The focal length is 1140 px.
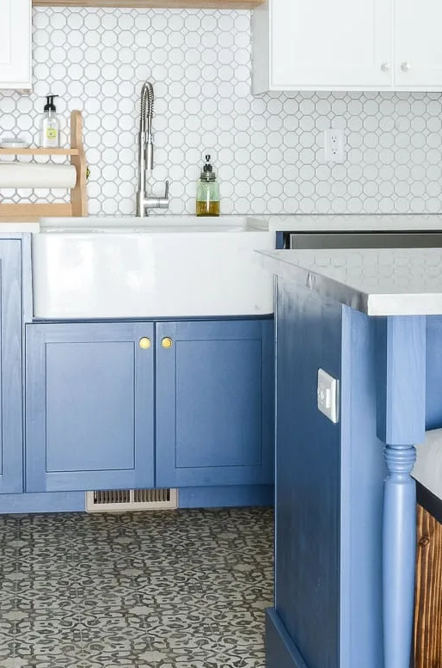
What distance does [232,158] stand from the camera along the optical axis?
4.30 meters

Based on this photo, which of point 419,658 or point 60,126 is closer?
point 419,658

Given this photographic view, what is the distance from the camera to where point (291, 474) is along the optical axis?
2.30 meters

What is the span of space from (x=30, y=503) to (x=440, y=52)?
2094 millimetres

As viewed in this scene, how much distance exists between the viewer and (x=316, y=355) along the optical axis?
2.04 m

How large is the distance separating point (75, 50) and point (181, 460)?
1570 mm

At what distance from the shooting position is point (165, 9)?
418 cm

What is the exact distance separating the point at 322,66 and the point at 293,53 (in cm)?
11

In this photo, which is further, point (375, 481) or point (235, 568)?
point (235, 568)

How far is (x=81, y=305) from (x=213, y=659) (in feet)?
4.51

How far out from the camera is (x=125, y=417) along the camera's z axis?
3719 millimetres

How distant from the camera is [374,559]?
1.91 meters

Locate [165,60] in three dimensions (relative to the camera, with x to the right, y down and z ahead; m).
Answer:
(-0.21, -1.03, 4.22)

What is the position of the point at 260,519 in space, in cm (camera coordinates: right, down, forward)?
(13, 60, 375)

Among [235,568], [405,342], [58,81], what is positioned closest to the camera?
[405,342]

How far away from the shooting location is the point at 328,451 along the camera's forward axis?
1.98m

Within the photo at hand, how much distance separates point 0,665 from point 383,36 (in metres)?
2.45

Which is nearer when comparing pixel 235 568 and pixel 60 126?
pixel 235 568

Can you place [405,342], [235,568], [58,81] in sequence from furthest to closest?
[58,81], [235,568], [405,342]

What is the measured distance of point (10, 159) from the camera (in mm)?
4210

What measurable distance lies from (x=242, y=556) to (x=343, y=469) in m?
1.54

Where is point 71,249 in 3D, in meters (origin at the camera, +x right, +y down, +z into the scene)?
(-0.47, -0.27, 3.61)

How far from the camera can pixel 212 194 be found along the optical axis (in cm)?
418
